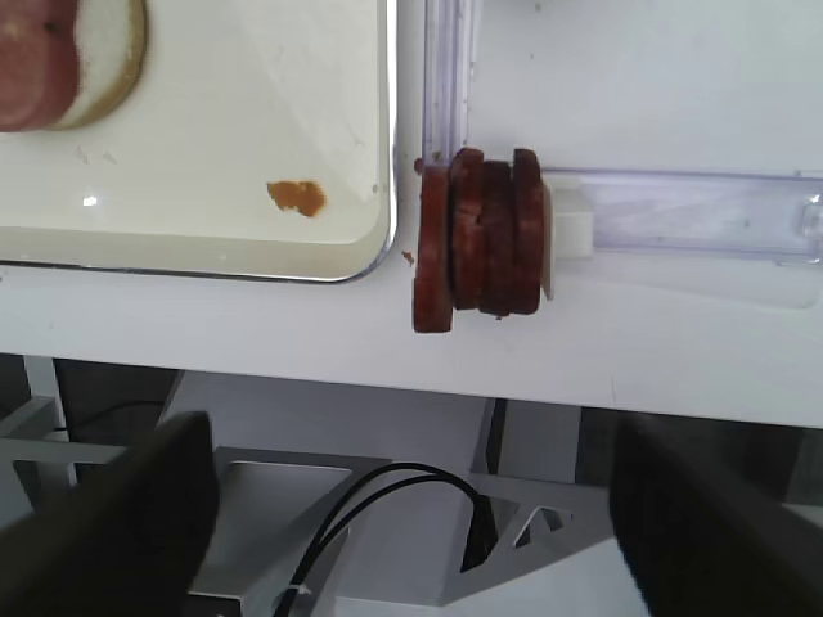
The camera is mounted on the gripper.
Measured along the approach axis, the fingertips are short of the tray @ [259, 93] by 0.174 m.
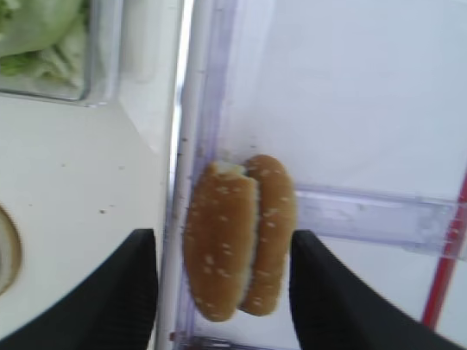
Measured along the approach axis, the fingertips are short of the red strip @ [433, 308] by 0.130 m.
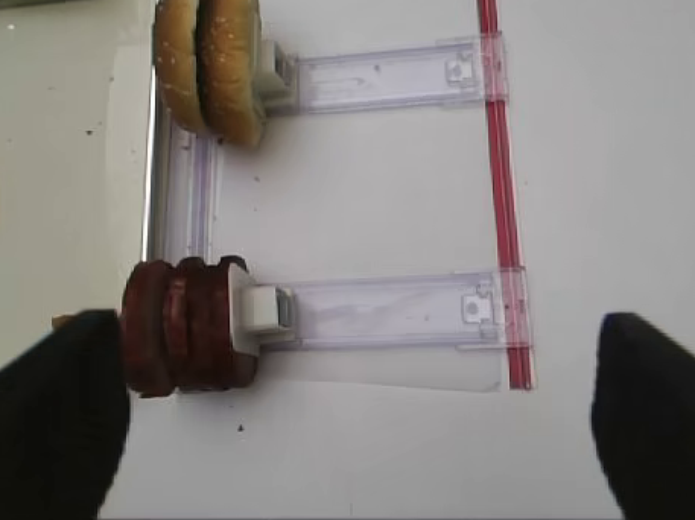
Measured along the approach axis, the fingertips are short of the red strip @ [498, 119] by 0.277 m.
